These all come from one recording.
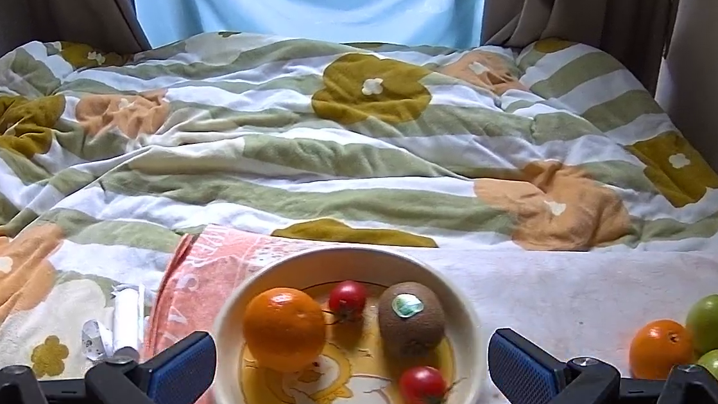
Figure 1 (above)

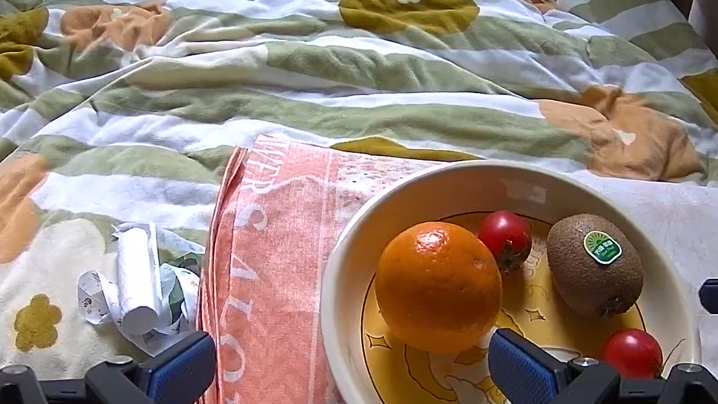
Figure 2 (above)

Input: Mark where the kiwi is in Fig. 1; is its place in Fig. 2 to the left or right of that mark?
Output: right
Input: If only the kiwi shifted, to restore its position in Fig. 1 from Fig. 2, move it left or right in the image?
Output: left
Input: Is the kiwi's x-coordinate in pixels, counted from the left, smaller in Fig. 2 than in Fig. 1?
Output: no
